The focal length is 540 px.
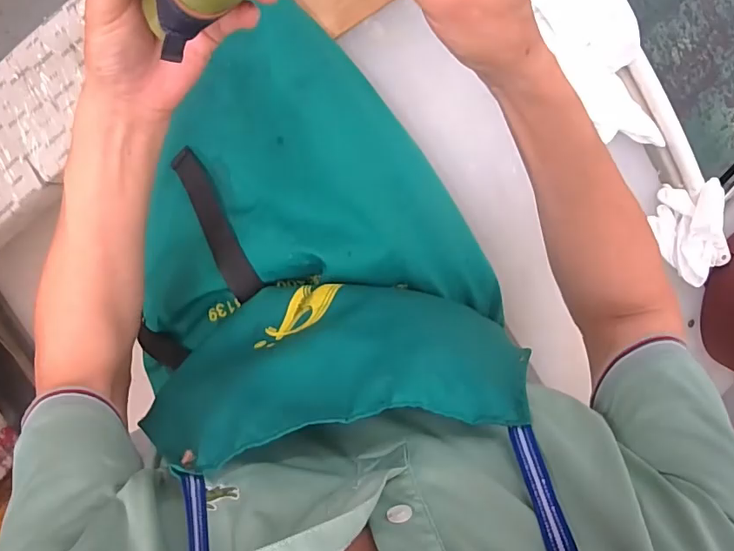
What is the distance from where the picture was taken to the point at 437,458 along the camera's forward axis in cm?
25.6

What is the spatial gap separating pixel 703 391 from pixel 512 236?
31.1 cm

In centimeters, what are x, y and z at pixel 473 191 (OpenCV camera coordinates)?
(10.8, -8.3, 52.8)

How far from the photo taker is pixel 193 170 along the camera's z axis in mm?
443

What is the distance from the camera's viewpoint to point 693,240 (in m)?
0.54

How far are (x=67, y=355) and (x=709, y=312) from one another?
0.68 m

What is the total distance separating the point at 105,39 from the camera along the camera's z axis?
21.7cm

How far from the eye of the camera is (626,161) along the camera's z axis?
1.746 feet

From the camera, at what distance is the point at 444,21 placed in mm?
219

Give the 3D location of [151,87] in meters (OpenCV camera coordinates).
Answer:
(-0.116, -0.100, 0.258)

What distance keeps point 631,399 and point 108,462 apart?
0.963 feet

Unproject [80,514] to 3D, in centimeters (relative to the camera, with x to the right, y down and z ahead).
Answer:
(-13.1, 11.9, 20.9)

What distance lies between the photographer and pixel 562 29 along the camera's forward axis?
47.1 centimetres

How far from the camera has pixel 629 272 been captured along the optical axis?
0.32 m

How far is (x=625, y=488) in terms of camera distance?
0.680 feet
